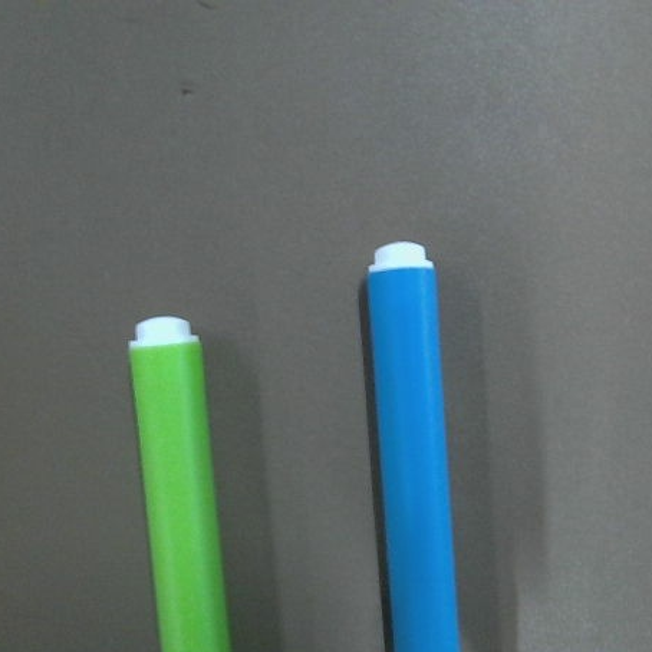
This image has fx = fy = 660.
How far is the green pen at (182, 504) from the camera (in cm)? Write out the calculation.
Real size ≈ 1.6 cm
Edge pixels: (145, 508), (214, 501)
Size in the image = √((214 − 145)² + (508 − 501)²) = 69 px
Depth = focal length × real size / size in the image = 660 × 1.6 / 69 = 15.3 cm
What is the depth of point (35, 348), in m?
0.161
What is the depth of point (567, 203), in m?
0.167
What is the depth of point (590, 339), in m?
0.168
